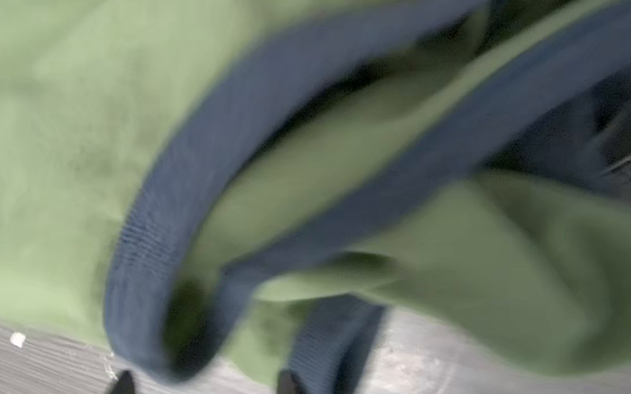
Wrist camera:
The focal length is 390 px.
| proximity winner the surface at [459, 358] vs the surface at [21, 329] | surface at [459, 358] |
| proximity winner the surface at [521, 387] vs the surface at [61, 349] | surface at [521, 387] |
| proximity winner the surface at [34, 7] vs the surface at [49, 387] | surface at [34, 7] |
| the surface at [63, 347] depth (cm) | 21.6 |
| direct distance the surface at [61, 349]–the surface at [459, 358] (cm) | 21.6 |
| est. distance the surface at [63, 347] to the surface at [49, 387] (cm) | 3.3 |
